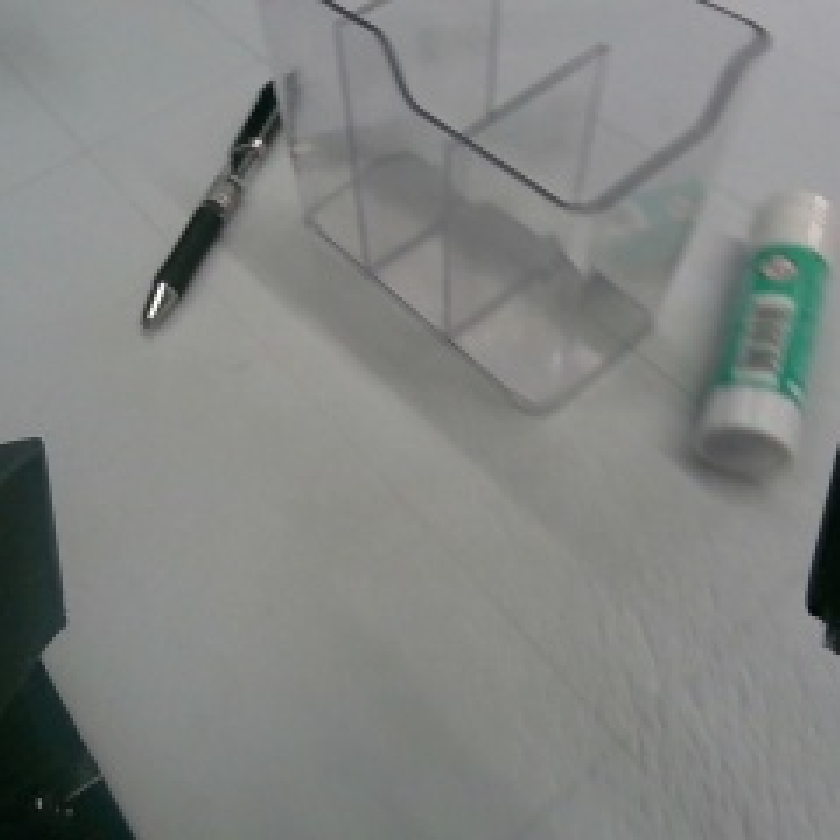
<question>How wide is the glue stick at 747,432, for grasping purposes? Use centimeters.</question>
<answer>roughly 2.3cm</answer>
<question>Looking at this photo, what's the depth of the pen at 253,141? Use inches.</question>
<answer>Its depth is about 12.2in.</answer>
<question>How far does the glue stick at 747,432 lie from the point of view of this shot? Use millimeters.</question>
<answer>It's roughly 204mm from the lens.</answer>
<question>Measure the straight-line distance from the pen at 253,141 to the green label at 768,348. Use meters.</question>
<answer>Straight line: 0.207m.</answer>
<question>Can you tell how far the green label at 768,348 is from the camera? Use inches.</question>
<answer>Roughly 8.5in.</answer>
